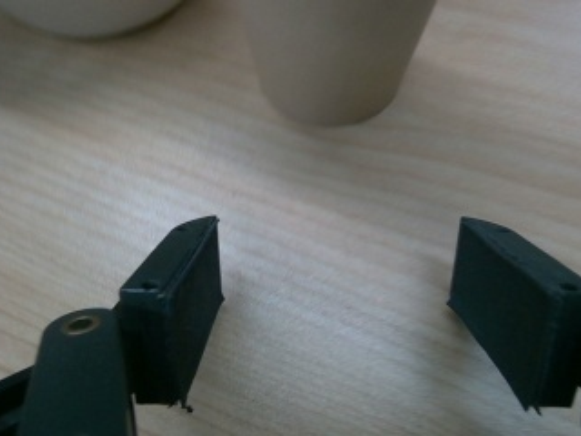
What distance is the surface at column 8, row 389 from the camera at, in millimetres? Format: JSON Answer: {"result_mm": 62}
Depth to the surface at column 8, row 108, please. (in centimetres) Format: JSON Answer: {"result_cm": 15.8}
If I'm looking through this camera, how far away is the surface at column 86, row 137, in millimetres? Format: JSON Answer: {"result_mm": 149}
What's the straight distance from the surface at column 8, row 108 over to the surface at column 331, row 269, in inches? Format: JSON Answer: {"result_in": 5.6}
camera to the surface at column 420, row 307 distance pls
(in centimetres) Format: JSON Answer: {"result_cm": 11.5}
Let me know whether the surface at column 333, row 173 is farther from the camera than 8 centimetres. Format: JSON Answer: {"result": true}
